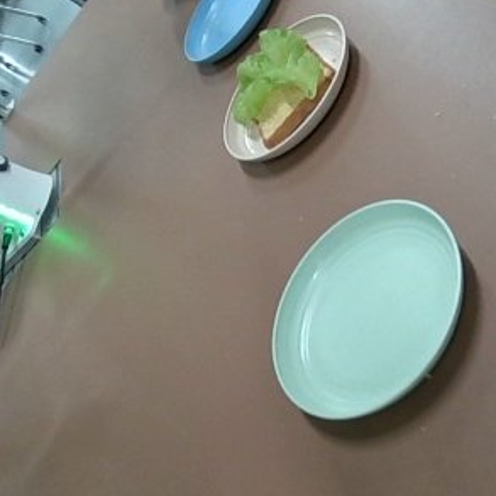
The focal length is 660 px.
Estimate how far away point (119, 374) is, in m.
0.83
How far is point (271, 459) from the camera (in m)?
0.59
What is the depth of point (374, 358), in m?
0.54
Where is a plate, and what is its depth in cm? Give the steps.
Location: (369, 307)
Opposite edges: (297, 406), (439, 216)
Span in pixels = √((439 − 297)² + (406 − 216)²) = 237 px
Physical span ≈ 19.6 cm
Depth = focal length × physical span / span in pixels = 660 × 19.6 / 237 = 54.6 cm
